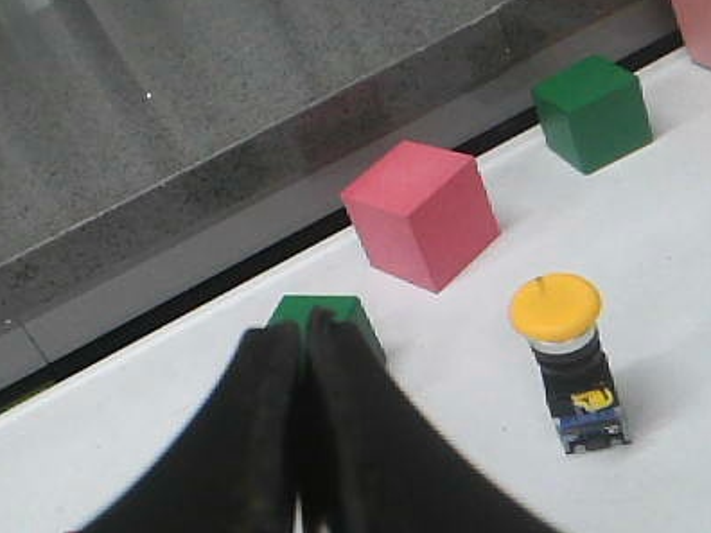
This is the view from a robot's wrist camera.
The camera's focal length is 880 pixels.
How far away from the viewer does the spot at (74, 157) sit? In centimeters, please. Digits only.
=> 63
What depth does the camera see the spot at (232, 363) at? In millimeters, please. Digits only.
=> 110
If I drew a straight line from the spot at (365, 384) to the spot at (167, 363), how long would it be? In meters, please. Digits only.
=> 0.48
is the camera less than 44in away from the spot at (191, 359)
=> yes
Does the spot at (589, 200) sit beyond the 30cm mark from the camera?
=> yes
